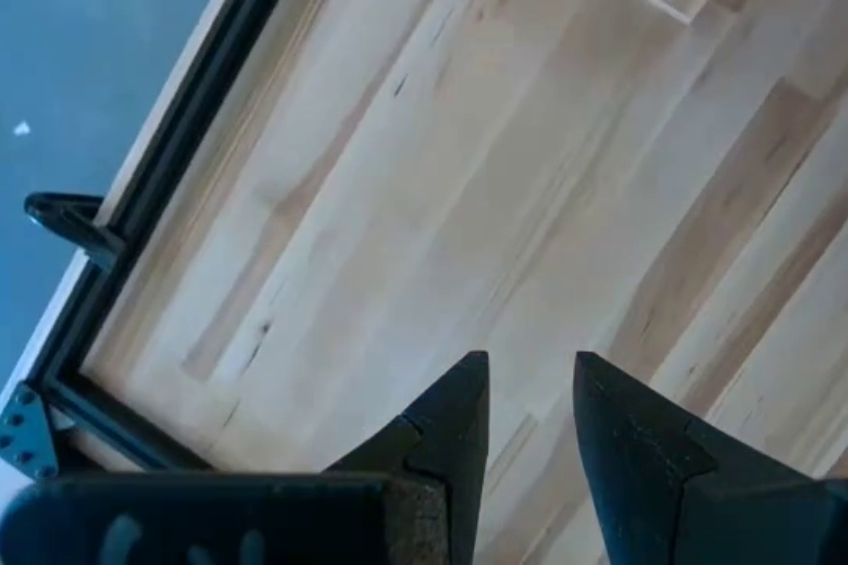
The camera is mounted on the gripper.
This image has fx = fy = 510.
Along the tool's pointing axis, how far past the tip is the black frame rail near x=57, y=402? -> That'd be 225 mm.
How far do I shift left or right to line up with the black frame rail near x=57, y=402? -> 335 mm to the left, approximately.
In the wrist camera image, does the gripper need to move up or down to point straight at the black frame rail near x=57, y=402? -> Down, in the camera frame.
